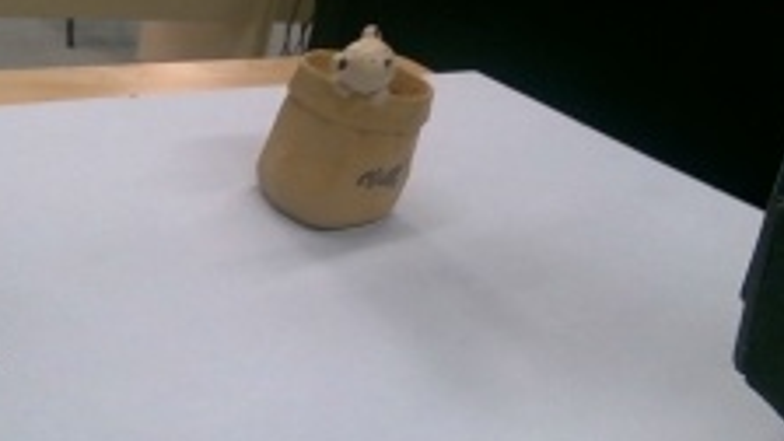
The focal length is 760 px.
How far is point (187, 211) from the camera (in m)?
0.391
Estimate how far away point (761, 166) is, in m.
1.103
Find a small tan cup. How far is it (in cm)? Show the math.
Position in the image: (341, 138)
Edge pixels: (281, 112), (408, 163)
Apparent span = sqrt((408 - 281)^2 + (163 - 112)^2) = 137 px
Real span: about 7.3 cm
Distance = focal length * real span / apparent span = 760 * 7.3 / 137 = 40.5 cm
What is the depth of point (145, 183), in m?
0.408
